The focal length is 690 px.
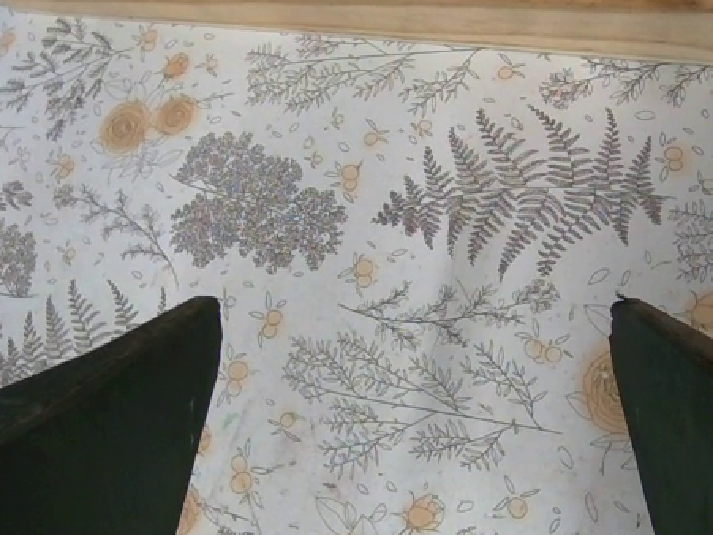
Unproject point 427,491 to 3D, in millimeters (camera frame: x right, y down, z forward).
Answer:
(36, 112, 347)

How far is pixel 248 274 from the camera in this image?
0.417 m

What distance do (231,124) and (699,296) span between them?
30.0 cm

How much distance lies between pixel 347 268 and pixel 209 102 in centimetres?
15.9

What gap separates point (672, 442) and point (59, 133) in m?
0.491

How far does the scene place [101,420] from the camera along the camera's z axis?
99 millimetres

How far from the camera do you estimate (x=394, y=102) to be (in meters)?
0.410

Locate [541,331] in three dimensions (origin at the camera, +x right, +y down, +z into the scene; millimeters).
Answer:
(95, 33, 345)

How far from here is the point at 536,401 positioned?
1.108 feet

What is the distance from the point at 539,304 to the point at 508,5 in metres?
0.157

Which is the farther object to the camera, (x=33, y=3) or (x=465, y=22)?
(x=33, y=3)

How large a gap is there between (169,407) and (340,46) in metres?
0.351

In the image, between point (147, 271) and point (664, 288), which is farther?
point (147, 271)

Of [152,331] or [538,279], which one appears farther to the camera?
[538,279]

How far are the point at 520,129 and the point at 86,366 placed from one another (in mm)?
314

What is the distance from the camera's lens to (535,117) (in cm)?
37.4

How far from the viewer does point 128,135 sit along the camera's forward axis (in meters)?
0.480

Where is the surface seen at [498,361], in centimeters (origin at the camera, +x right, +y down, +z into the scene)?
(7.3, 4.8, 34.9)

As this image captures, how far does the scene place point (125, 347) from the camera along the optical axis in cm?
11.5

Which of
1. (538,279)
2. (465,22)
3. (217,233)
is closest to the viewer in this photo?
(538,279)

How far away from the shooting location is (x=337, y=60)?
43.2 centimetres

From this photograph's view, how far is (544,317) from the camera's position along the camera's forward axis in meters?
0.346

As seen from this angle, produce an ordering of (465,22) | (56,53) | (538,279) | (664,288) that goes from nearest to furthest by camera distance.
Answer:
1. (664,288)
2. (538,279)
3. (465,22)
4. (56,53)
